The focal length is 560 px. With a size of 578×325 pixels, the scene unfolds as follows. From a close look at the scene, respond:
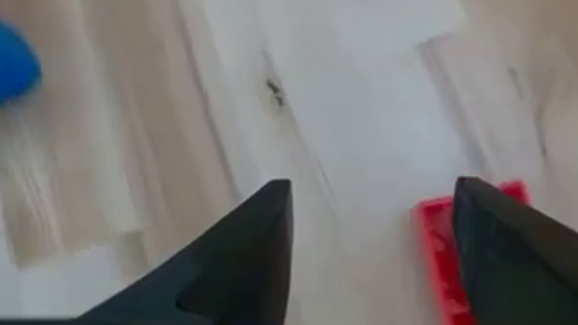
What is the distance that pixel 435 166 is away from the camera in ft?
0.623

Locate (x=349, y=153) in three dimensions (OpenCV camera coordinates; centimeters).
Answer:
(2.1, -0.4, 19.3)

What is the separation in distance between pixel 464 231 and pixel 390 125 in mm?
100

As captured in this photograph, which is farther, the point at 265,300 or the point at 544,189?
the point at 544,189

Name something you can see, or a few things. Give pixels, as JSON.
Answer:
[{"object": "red block", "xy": [455, 300]}]

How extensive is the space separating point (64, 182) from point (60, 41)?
0.053 metres

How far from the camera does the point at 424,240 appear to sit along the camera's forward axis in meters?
0.186

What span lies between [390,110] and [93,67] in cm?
11.0

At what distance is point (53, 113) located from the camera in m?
0.204

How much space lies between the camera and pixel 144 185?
197 mm

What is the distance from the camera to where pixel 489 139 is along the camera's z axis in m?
0.190

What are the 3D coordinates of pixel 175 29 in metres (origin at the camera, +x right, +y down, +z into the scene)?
(-0.042, -0.050, 0.205)

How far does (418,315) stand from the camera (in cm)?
18.3

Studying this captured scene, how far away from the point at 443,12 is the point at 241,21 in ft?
0.247

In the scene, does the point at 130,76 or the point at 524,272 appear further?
the point at 130,76

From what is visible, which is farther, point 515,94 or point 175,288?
point 515,94

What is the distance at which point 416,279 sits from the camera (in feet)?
0.607

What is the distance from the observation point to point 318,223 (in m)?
0.190
